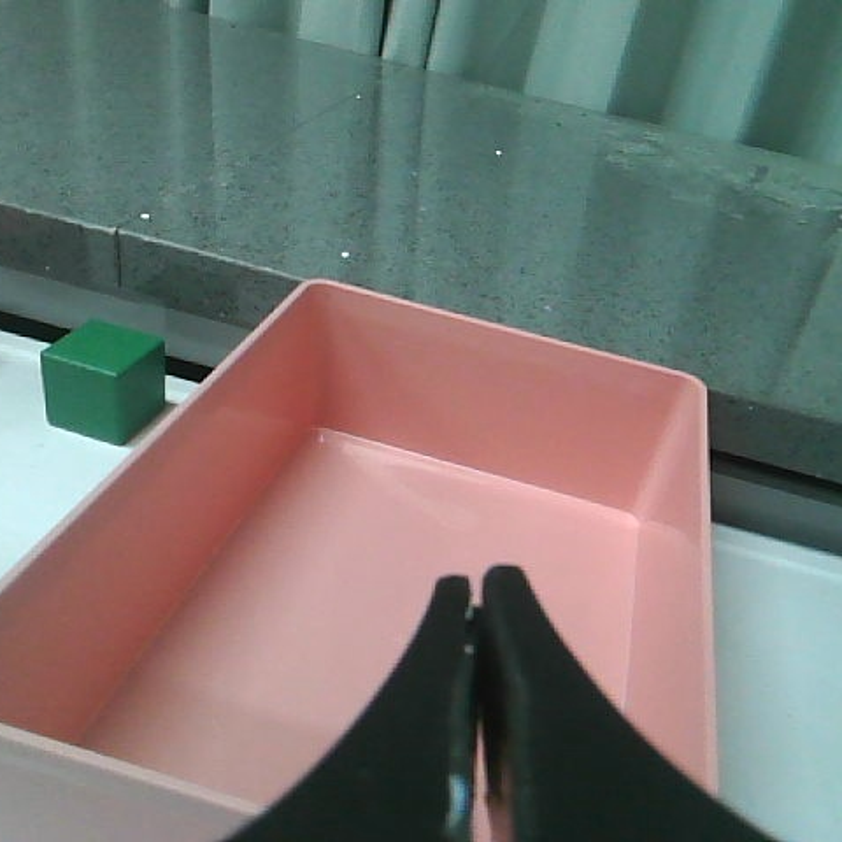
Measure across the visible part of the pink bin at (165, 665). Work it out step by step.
Actual size ≈ 26.9 cm
Edge pixels: (13, 571), (707, 545)
Size in pixels = √((707 - 13)² + (571 - 545)²) = 694 px
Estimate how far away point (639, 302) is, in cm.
59.0
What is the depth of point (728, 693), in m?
0.437
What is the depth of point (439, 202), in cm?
68.2
